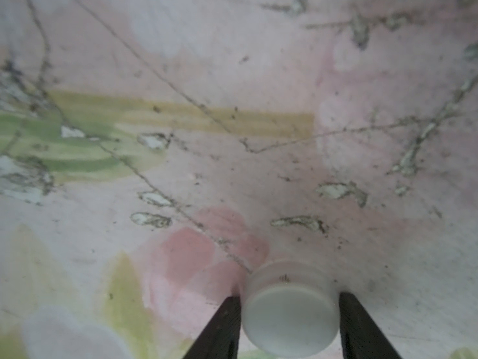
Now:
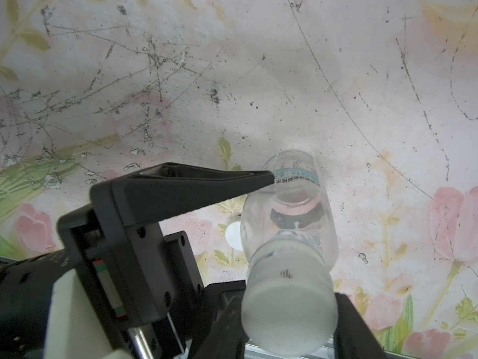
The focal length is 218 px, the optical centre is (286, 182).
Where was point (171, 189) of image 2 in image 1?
moved
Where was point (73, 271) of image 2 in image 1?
moved
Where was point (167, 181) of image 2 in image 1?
moved
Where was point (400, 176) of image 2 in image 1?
out of view
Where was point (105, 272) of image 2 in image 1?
moved
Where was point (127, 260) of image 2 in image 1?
moved
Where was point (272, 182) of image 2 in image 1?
moved
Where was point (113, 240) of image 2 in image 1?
moved
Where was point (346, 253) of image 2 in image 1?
out of view
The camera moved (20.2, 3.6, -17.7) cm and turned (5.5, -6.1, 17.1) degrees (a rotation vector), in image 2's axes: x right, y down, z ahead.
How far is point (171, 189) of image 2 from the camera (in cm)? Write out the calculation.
Match in image 1: it moved, so can't triangulate
Estimated depth ~ 11.0 cm
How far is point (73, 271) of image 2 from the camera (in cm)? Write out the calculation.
Match in image 1: it moved, so can't triangulate
Estimated depth ~ 10.3 cm
